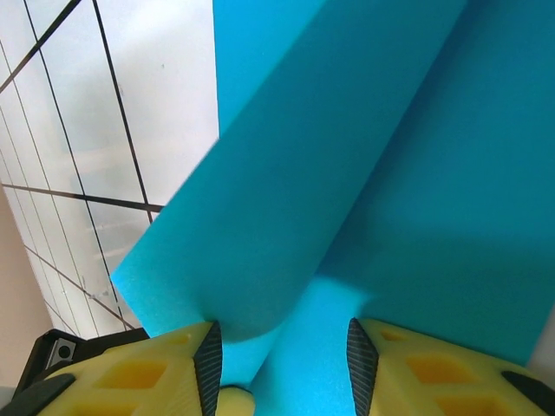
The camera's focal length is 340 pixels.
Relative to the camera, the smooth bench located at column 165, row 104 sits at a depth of 13.2 centimeters.
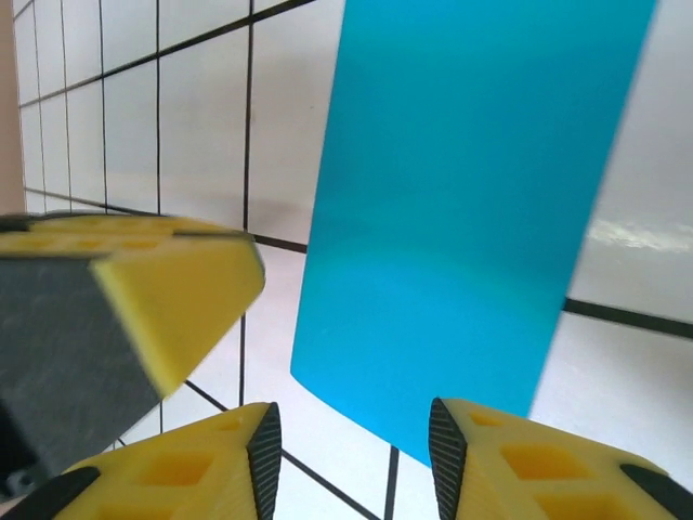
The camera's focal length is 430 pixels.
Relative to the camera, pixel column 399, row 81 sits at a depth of 14.3 centimeters.
